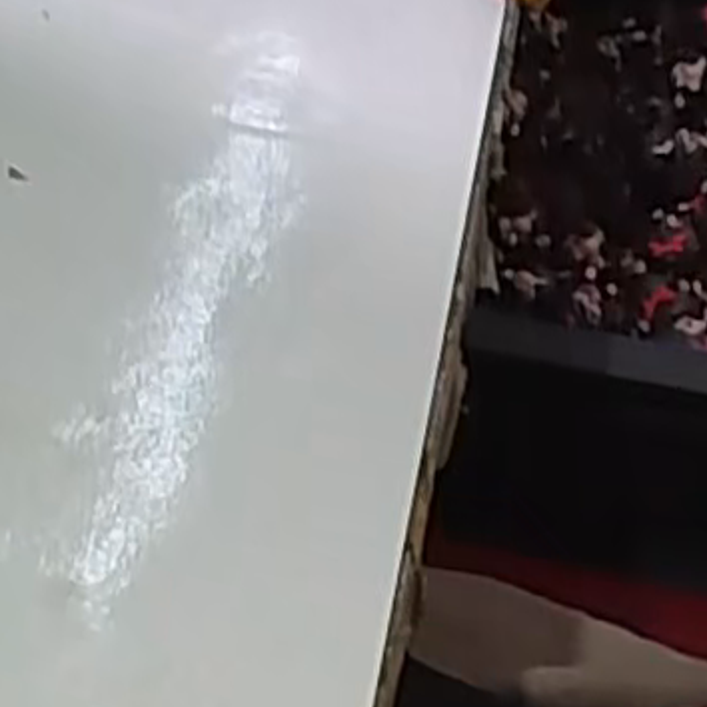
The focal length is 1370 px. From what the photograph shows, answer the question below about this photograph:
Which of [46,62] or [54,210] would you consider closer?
[54,210]

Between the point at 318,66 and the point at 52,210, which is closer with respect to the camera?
the point at 52,210

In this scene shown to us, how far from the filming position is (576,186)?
0.68 meters

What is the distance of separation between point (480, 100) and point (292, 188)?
2.00 inches

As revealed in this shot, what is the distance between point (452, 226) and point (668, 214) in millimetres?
425

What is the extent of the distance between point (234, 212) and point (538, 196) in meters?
0.44

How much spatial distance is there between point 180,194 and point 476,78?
0.231ft

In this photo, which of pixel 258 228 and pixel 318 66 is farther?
pixel 318 66

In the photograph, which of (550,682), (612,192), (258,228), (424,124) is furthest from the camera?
(612,192)

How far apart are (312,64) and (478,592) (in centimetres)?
17.5

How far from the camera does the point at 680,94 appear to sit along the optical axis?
29.20 inches

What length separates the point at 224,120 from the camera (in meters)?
0.26

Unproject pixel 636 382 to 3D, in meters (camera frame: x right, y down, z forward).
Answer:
(0.096, 0.010, 0.477)

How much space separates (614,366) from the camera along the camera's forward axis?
477 mm

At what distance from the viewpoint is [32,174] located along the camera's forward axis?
9.54 inches

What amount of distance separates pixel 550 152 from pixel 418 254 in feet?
1.53

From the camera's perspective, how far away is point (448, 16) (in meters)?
0.29

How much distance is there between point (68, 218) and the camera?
0.24 m

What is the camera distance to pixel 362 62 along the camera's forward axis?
0.890 feet

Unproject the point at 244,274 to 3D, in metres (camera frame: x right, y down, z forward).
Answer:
(-0.018, -0.013, 0.229)

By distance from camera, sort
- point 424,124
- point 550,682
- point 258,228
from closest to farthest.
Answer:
point 258,228 → point 424,124 → point 550,682

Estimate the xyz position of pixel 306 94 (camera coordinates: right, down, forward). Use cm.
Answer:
(-0.9, -4.9, 26.1)

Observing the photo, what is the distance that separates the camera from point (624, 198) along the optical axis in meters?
0.68
